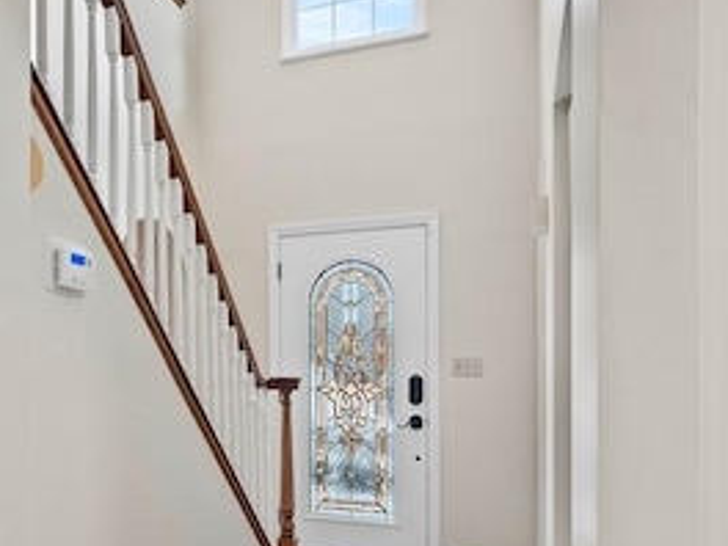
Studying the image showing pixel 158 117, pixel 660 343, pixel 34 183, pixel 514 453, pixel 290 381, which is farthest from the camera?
pixel 514 453

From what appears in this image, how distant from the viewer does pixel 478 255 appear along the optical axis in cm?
441

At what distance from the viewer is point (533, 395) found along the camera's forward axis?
13.9 ft

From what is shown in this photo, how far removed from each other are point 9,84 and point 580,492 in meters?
1.38

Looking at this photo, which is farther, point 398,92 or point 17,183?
point 398,92

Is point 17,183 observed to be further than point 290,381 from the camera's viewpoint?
No

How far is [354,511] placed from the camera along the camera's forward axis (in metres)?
4.36

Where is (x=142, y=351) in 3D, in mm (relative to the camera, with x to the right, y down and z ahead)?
(-629, 221, 1975)

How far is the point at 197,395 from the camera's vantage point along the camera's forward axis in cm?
236

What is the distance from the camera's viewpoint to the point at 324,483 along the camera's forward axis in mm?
4425

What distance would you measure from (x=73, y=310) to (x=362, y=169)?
310cm

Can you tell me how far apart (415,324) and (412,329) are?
4cm

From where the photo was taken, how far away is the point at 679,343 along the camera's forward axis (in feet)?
3.98

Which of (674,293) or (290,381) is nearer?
(674,293)

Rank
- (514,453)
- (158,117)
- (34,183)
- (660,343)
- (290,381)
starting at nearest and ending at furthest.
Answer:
(660,343) → (34,183) → (158,117) → (290,381) → (514,453)

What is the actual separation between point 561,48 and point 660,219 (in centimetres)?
140

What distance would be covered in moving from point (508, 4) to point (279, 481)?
2916 millimetres

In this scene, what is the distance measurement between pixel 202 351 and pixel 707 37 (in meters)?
1.73

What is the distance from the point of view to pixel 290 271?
4.63 meters

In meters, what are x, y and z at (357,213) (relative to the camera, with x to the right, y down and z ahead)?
(-0.08, -0.33, 4.59)

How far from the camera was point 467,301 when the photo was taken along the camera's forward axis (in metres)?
4.40

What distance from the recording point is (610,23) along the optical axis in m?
1.27

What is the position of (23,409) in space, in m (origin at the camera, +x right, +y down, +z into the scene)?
(-0.63, 0.25, 1.25)
